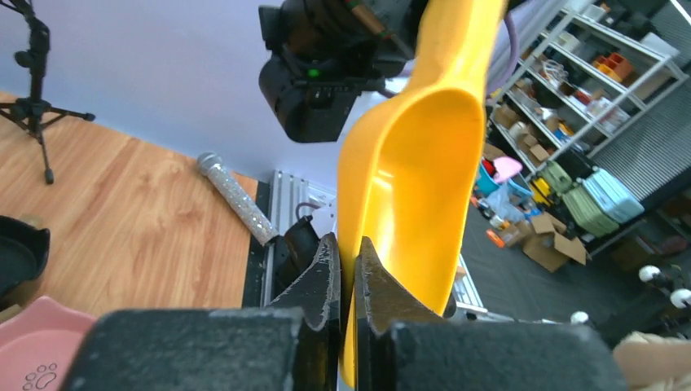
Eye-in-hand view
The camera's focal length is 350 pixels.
Measured from the camera, the closer of the point at <22, 34> and the point at <658, 184> is the point at <22, 34>.
Of the point at <539, 311> and the point at <587, 237>, nearest the camera position is the point at <539, 311>.
Comparing the point at <162, 259> with the point at <527, 316>, the object at greater depth is the point at <527, 316>.
